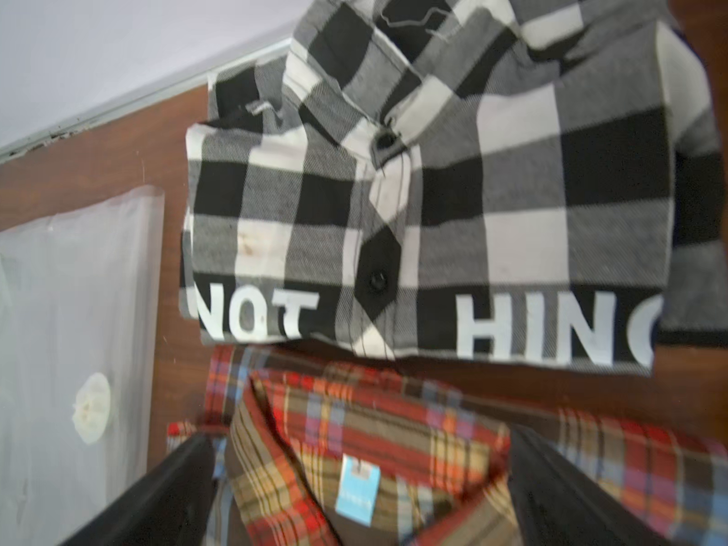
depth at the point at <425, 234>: 193 millimetres
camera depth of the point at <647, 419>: 178 millimetres
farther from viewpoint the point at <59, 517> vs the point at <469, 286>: the point at <59, 517>
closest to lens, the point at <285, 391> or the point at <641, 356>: the point at <641, 356>
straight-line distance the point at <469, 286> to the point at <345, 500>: 132 millimetres
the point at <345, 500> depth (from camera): 172 millimetres
